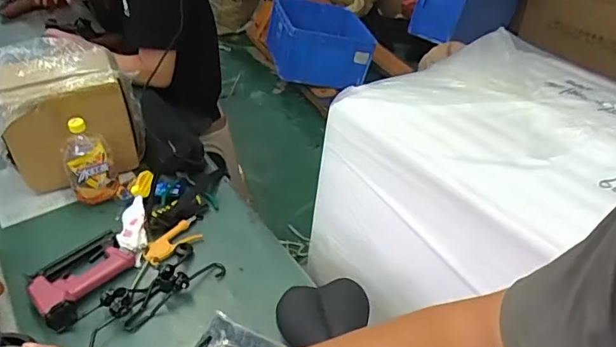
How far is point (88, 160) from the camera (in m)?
1.06
